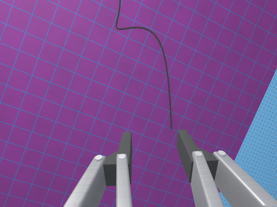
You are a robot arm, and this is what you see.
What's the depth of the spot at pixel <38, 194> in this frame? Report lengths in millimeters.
Looks like 393 mm.
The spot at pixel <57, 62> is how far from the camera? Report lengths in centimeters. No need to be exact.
Approximately 36 cm.
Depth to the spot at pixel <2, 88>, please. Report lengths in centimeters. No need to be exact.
Depth: 36 cm.
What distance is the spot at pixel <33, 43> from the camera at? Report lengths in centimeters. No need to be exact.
I'd estimate 35 cm.
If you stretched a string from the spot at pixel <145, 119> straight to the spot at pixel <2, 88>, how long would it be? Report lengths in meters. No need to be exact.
Somewhere around 0.32 m.
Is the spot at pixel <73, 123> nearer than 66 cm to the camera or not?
Yes.
